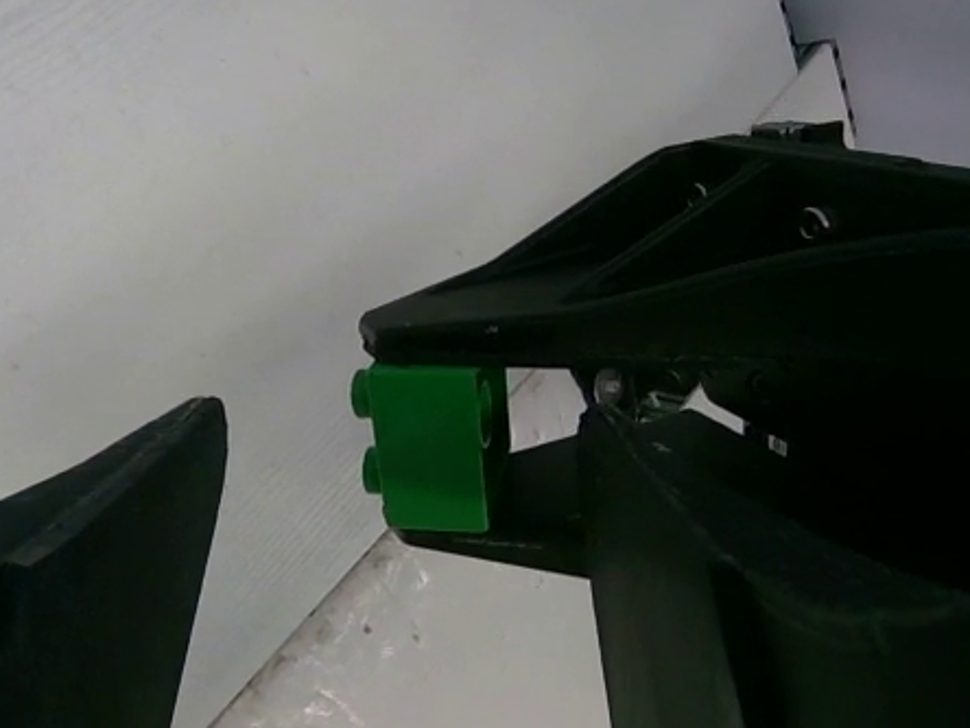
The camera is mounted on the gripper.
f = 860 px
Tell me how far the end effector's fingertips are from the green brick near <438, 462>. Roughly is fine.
1 centimetre.
